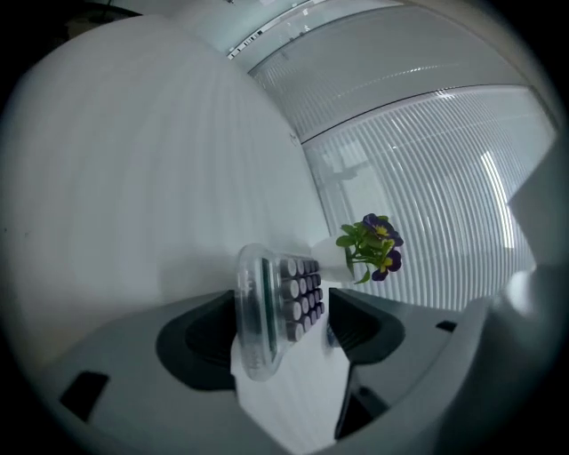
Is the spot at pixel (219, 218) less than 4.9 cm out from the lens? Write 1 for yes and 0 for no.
0
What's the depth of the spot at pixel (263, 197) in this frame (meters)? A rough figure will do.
0.17 m
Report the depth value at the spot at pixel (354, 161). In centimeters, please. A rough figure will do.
37 cm
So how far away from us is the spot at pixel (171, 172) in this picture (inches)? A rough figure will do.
3 in
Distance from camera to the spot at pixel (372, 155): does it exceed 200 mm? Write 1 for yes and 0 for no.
1
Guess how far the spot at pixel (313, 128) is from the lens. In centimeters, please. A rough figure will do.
43 cm
